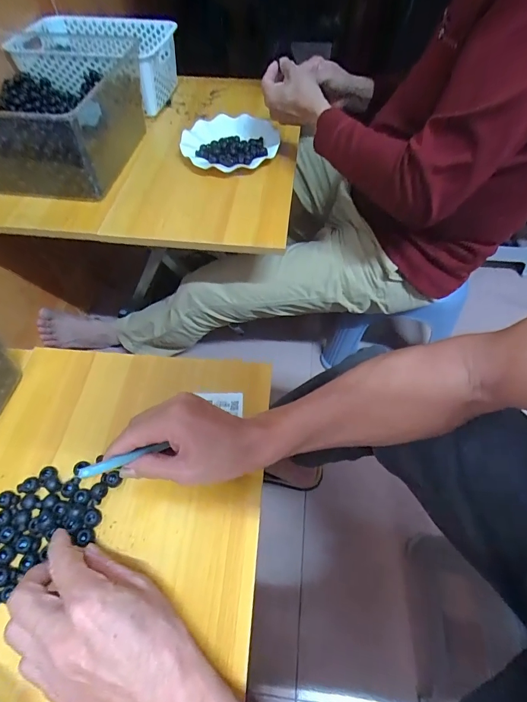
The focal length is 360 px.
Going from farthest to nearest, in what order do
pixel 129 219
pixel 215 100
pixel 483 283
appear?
pixel 483 283 → pixel 215 100 → pixel 129 219

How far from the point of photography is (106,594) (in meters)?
0.25

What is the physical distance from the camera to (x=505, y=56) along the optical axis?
41.1cm

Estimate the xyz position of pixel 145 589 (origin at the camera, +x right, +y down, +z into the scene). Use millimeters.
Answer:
(-87, 177, 270)

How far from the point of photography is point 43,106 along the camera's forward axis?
71.2 cm

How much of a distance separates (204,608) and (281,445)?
14.8 centimetres

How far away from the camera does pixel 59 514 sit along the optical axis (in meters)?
0.34

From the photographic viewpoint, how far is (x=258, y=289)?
700mm

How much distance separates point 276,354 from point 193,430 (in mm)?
740

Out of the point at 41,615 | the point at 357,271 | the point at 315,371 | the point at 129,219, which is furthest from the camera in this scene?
the point at 315,371

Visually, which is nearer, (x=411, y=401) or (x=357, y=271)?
(x=411, y=401)

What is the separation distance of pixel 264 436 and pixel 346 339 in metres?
0.68

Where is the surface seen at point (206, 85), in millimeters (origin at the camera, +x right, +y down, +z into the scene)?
(-133, -616, 844)

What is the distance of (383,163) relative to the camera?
513 mm

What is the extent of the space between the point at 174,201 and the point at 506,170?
1.617ft

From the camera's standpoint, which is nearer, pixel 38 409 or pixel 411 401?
pixel 411 401

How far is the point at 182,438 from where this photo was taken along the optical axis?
30.3 centimetres

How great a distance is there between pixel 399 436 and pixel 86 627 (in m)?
0.29

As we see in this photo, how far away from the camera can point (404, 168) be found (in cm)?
47.4

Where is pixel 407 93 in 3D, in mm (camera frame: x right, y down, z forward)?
(245, -439, 621)

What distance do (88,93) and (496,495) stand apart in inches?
38.22

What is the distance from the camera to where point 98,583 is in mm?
254

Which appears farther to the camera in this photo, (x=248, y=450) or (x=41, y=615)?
(x=248, y=450)
